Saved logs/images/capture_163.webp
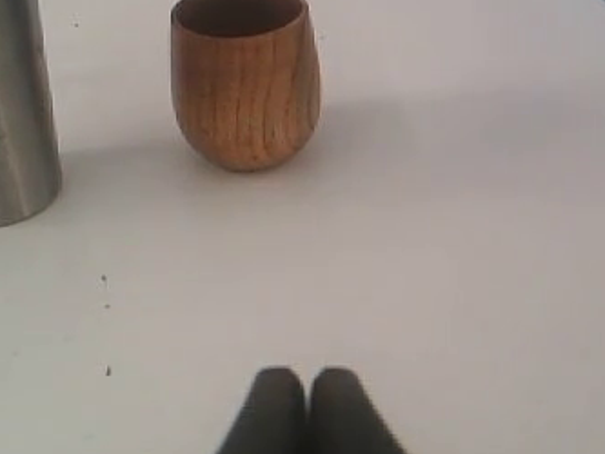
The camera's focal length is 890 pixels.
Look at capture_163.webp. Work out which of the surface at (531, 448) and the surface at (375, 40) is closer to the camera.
surface at (531, 448)
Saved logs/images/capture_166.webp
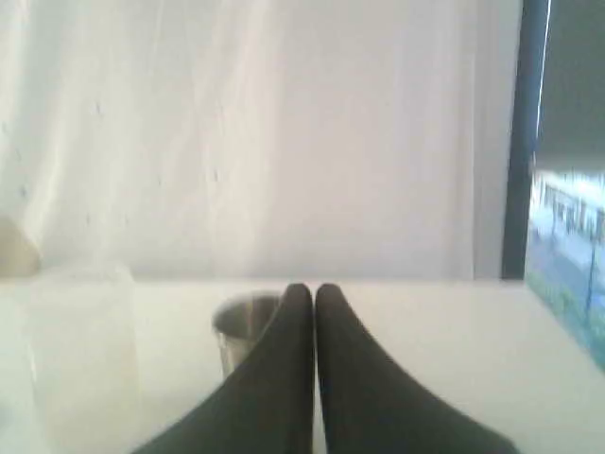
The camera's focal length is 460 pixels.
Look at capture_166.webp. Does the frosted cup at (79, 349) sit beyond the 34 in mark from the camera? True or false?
False.
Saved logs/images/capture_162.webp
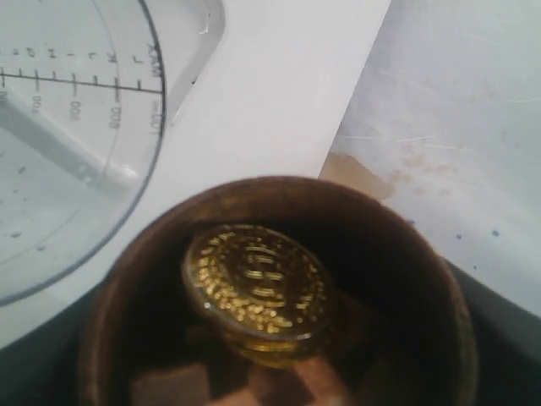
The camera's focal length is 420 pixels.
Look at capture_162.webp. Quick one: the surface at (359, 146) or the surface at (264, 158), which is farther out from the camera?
surface at (359, 146)
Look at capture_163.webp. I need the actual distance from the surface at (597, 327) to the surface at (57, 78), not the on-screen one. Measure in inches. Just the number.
14.5
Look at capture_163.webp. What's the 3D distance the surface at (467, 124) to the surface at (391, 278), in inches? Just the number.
5.8
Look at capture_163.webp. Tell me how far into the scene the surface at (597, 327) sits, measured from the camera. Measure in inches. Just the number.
15.0
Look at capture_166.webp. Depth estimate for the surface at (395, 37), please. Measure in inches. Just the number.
28.6
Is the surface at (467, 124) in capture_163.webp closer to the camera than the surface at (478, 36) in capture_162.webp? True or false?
True.
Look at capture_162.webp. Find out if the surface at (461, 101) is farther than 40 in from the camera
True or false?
False.
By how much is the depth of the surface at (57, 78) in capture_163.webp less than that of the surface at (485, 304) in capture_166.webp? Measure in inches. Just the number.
6.0
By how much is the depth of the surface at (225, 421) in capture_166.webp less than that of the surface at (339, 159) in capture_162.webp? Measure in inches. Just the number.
27.1
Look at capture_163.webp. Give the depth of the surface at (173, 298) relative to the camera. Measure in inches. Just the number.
15.7
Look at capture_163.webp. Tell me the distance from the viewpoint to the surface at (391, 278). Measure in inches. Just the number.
16.1
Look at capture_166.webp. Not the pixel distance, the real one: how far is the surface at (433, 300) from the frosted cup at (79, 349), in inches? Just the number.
20.4
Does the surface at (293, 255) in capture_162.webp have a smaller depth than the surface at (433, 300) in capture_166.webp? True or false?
True.
